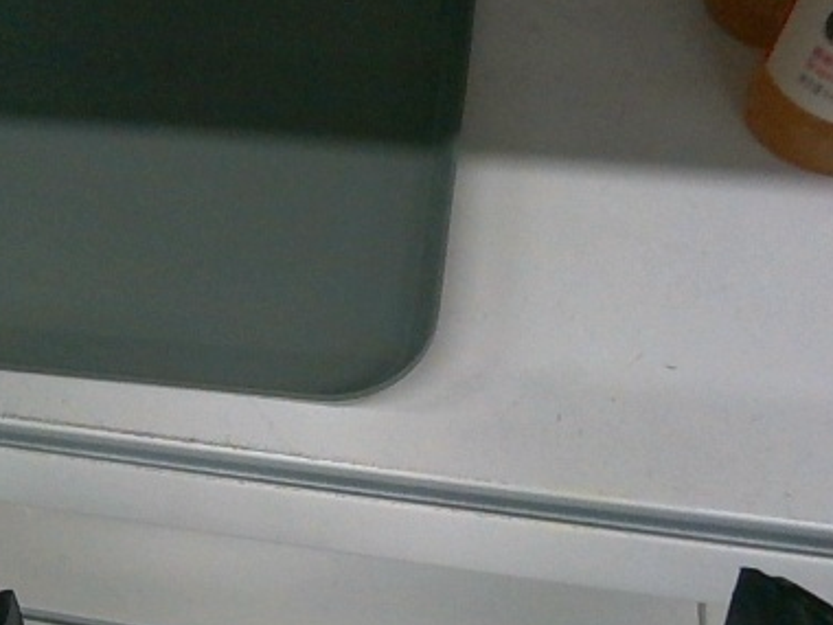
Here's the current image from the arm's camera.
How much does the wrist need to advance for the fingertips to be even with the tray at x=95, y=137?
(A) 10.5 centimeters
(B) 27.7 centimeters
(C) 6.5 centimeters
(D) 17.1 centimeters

(B)

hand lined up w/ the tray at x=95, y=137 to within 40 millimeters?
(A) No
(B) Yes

(A)

